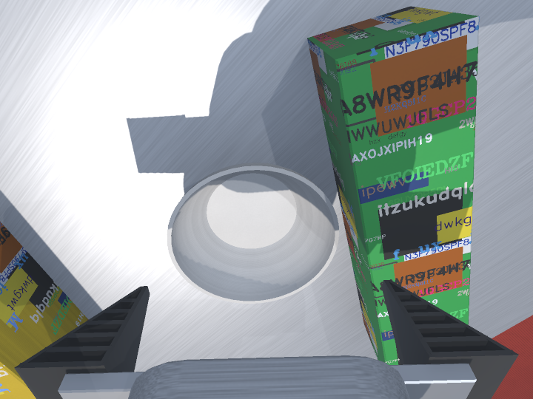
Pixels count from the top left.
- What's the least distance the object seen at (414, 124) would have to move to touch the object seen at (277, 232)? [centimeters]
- 0.7 centimetres
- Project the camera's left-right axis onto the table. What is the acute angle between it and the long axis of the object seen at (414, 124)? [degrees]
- 75 degrees
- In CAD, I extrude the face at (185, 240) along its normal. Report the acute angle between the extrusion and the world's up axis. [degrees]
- 61 degrees
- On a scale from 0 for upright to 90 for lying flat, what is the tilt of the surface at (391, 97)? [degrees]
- 90 degrees
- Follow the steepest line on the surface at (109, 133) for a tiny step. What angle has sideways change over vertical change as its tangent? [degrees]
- 90 degrees
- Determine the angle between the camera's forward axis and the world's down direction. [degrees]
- 31 degrees
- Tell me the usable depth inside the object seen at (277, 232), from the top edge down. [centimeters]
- 2.7 centimetres
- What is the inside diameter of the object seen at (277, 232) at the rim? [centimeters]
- 8.2 centimetres
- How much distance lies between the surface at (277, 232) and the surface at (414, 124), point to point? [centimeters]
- 10.4 centimetres
